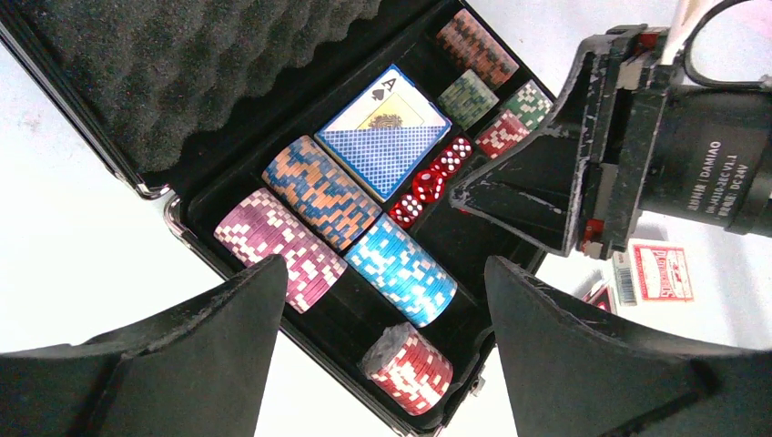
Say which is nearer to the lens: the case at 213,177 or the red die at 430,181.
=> the case
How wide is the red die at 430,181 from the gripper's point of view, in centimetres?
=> about 2.3 cm
